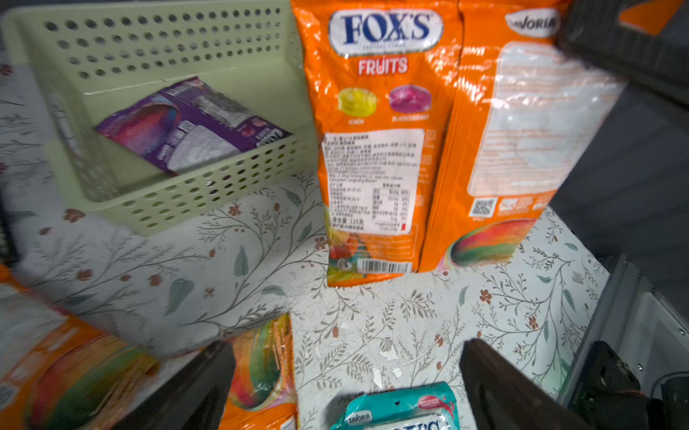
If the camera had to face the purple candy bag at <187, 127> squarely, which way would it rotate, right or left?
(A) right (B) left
B
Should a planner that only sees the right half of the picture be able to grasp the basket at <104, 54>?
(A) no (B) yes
A
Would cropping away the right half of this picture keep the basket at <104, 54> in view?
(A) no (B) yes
B
